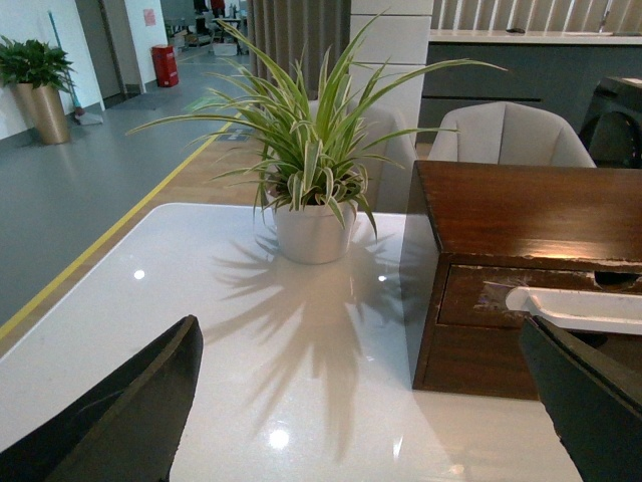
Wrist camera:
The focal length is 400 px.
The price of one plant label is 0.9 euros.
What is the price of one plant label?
0.9 euros
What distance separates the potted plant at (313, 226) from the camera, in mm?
About 688 millimeters
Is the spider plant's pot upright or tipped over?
Upright
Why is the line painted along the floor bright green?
The line along the floor is yellow, not green.
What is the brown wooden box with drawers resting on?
It is resting on the glossy white table.
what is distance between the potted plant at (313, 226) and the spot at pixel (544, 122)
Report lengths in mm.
About 819 millimeters
